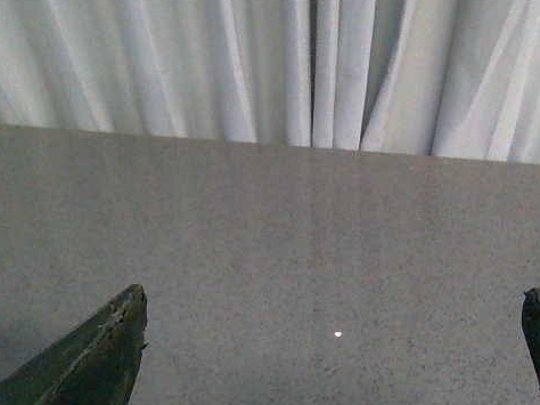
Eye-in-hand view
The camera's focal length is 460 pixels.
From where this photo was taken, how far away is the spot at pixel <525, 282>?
around 42 centimetres
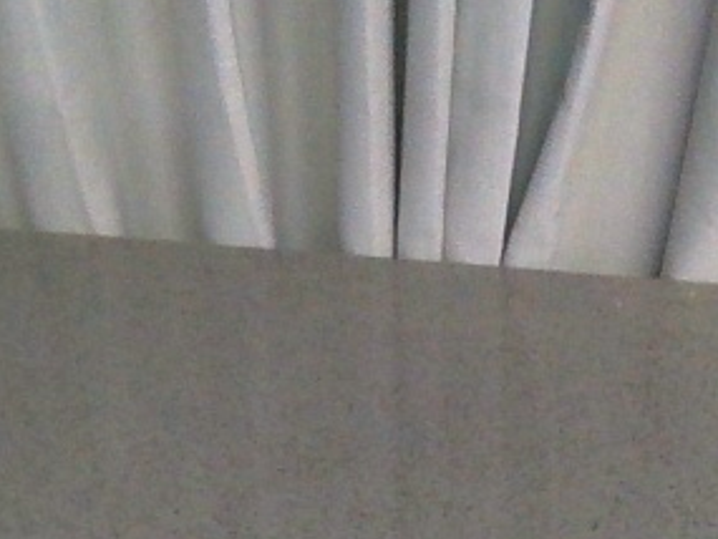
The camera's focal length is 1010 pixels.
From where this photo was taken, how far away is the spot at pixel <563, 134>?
around 62 centimetres
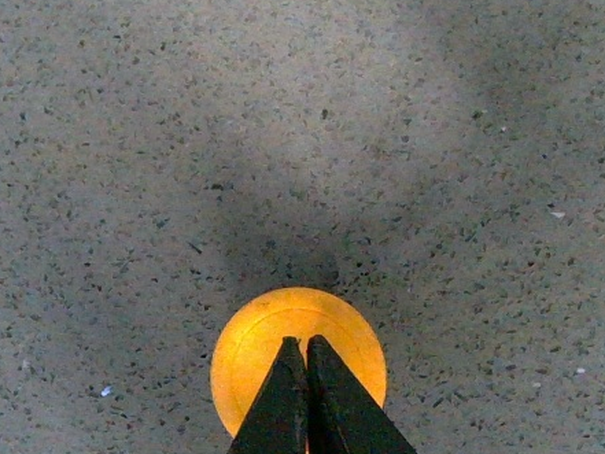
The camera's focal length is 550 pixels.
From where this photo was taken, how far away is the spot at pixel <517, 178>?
around 20 centimetres
